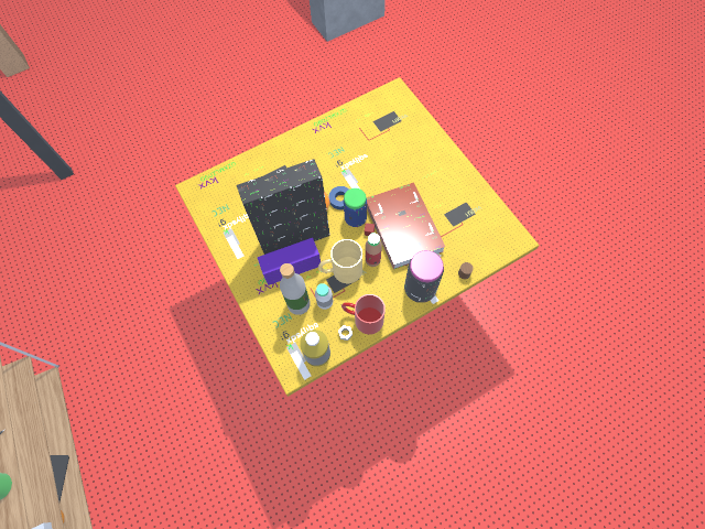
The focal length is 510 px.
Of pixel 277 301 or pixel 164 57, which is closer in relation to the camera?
pixel 277 301

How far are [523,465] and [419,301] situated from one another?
0.823 meters

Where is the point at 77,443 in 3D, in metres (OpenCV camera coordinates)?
(-0.964, 0.628, 1.793)

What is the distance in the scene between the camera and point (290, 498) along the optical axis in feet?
5.607

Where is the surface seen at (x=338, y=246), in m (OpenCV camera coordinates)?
(-0.035, -0.047, 1.318)

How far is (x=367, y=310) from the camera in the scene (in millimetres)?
1331

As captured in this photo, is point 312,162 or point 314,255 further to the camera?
point 314,255

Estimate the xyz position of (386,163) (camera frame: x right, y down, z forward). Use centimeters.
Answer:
(10.0, -29.9, 151.7)

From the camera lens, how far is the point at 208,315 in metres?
1.973

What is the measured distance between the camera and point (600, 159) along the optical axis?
87.56 inches

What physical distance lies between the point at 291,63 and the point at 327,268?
4.892ft

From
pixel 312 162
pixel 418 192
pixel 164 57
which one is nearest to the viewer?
pixel 312 162

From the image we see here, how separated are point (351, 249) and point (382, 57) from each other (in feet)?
4.913

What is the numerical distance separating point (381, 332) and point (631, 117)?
1.764 metres

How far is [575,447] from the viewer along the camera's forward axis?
1.755 m

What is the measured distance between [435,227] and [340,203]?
27.4cm

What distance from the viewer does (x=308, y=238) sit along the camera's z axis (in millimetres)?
1391

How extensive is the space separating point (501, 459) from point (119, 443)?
1.326 metres

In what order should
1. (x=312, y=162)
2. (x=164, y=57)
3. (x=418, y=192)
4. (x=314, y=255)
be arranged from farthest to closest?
(x=164, y=57) > (x=418, y=192) > (x=314, y=255) > (x=312, y=162)

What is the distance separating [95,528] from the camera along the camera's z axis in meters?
1.685

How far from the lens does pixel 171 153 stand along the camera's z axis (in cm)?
228.1

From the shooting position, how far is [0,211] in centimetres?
217.9
